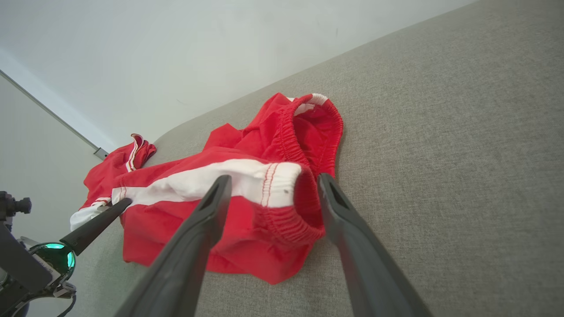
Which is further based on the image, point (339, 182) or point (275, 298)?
point (339, 182)

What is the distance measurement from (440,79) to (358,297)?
0.21 meters

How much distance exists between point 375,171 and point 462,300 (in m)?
0.09

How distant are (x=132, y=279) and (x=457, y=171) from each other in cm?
34.7

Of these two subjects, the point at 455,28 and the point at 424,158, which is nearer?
the point at 424,158

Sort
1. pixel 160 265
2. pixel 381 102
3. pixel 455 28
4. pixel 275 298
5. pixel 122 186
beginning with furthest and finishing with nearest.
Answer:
1. pixel 122 186
2. pixel 455 28
3. pixel 381 102
4. pixel 275 298
5. pixel 160 265

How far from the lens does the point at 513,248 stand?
0.10 metres

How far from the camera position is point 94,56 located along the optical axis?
701 mm

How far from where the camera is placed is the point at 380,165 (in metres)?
0.17

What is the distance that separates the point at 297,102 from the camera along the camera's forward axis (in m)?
0.20

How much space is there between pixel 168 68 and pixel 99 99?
42.2cm

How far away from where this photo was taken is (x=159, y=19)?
56.9 centimetres

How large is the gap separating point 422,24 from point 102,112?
45.20 inches

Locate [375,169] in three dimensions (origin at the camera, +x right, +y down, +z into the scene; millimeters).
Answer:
(74, 10, 171)

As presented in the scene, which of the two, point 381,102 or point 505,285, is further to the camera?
point 381,102

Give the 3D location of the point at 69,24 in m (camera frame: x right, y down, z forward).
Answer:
(-0.661, -0.414, 0.630)

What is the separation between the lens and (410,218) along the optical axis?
0.14 metres

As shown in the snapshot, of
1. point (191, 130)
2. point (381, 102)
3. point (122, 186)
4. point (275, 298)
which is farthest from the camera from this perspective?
point (191, 130)

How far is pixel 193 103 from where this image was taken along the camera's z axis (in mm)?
757

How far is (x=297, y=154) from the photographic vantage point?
172 mm

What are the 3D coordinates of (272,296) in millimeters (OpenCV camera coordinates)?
(-6, 103, 158)

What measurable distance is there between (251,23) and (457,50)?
0.46 metres

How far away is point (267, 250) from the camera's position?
0.14 metres
